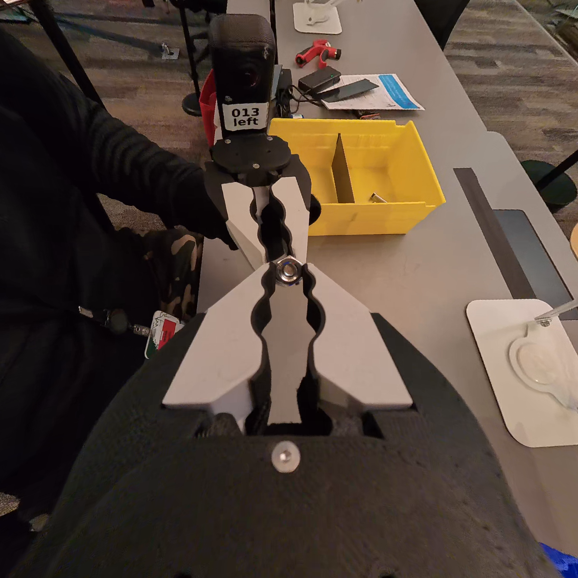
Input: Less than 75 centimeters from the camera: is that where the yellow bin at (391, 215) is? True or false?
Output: True
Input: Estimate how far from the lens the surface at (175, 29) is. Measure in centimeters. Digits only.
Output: 211.8
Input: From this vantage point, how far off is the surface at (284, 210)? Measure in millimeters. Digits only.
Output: 203
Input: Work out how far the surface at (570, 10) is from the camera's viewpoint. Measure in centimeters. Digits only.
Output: 251.1
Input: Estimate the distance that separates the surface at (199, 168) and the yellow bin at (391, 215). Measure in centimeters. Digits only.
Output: 32.1
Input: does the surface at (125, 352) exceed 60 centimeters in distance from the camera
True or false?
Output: False
